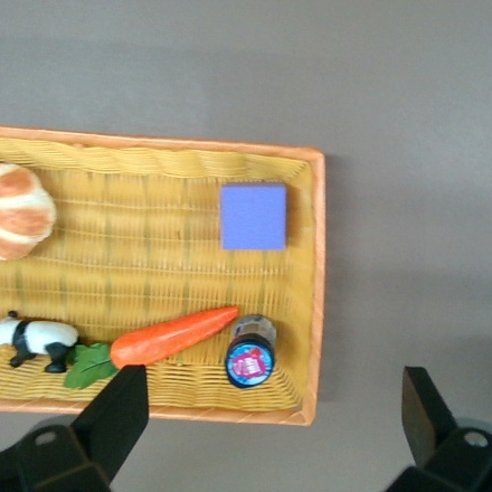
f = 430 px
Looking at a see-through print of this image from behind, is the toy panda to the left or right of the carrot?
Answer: right
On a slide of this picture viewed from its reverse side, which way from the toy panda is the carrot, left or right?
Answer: left
